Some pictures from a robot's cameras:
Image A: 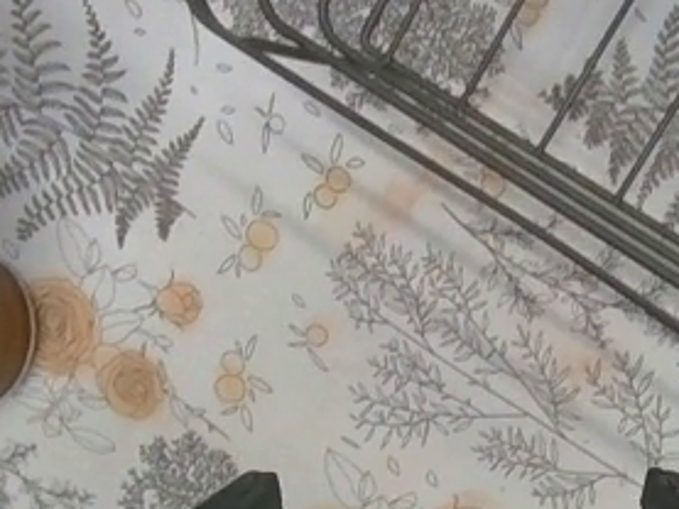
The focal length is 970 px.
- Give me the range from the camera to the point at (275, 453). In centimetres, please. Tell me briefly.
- Maybe 37.5 cm.
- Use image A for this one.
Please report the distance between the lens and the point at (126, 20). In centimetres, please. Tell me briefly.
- 39.2 cm or so.
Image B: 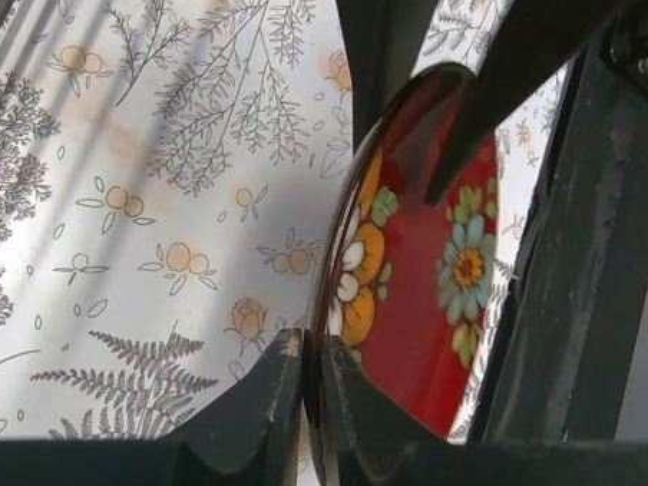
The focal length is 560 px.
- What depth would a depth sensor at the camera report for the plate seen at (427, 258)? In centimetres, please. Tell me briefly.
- It's 20.6 cm away.
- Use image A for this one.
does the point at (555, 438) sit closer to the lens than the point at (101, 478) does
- Yes.
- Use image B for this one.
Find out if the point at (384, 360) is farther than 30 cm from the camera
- No.
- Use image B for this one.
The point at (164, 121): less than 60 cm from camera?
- Yes.
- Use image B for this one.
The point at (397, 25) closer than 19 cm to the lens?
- Yes.
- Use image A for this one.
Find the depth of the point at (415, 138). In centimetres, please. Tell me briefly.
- The depth is 35.5 cm.
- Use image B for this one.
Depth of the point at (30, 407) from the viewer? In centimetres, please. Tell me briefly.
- 21.9 cm or so.
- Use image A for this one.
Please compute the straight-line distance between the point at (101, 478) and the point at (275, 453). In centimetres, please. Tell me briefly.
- Straight line: 7.8 cm.
